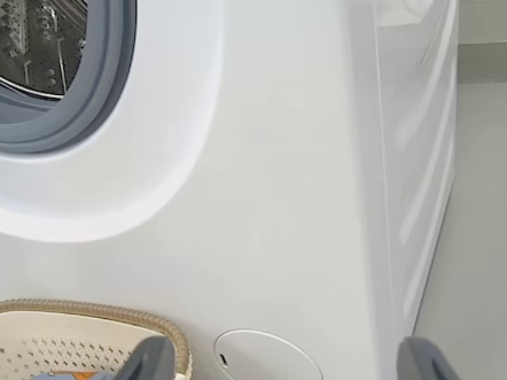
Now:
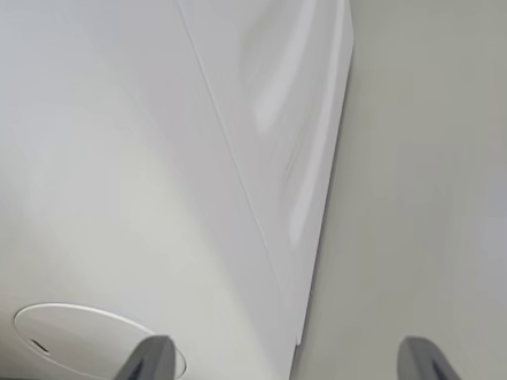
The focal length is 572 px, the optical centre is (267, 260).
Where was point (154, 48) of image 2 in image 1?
[372, 196]
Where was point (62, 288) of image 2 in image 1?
[263, 319]
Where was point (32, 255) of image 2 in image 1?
[257, 295]
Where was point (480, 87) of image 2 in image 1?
out of view
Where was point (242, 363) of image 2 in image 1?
out of view
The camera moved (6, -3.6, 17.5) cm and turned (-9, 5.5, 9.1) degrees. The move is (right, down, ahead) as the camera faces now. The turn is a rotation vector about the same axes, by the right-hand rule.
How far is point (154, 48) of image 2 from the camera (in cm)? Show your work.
Match in image 1: (372, 196)
Lens distortion: small
With the camera's turn undone = (372, 196) rotated by (9, -5.5, -9.1) degrees = (300, 92)
Shift in x = 300 − 154 = 146 px
Pixels from centre = 300 − 267 = 33 px
Depth = (focal length × move right − pixels from centre × move ahead) / shift = (572 × 6 − 33 × 17.5) / 146 = (3432 − 577.5) / 146 = 2854.5 / 146 = 19.6 cm
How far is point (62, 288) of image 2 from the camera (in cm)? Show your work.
Match in image 1: (263, 319)
Lens distortion: small
With the camera's turn undone = (263, 319) rotated by (9, -5.5, -9.1) degrees = (210, 234)
Shift in x = 210 − 62 = 148 px
Pixels from centre = 210 − 267 = -57 px
Depth = (focal length × move right − pixels from centre × move ahead) / shift = (572 × 6 − (-57) × 17.5) / 148 = (3432 − (-997.5)) / 148 = 4429.5 / 148 = 29.9 cm
